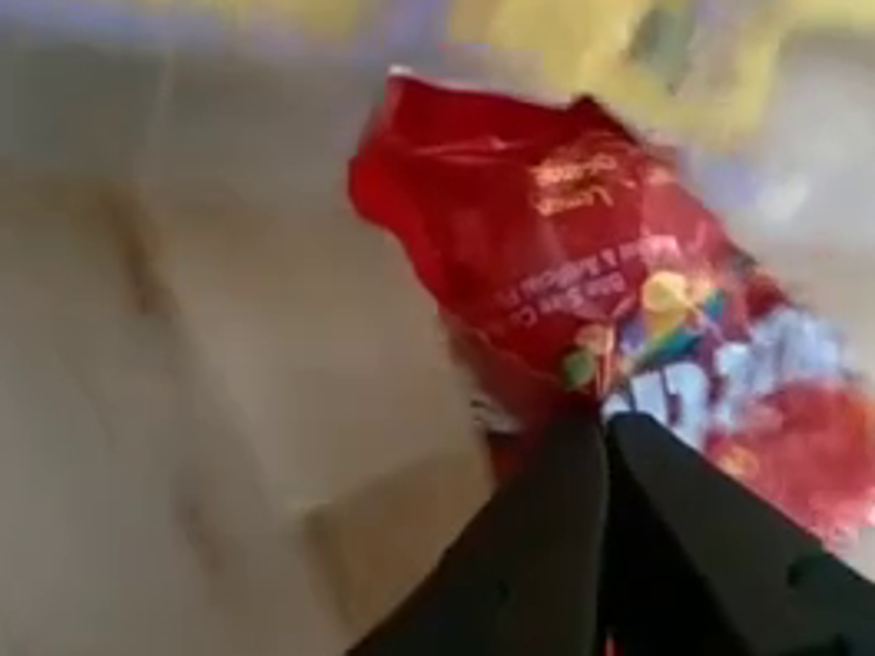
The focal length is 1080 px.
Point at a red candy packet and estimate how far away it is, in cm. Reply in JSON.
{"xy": [641, 326], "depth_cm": 11.9}
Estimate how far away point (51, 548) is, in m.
0.138
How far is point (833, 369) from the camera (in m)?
0.135
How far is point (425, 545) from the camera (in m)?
0.153
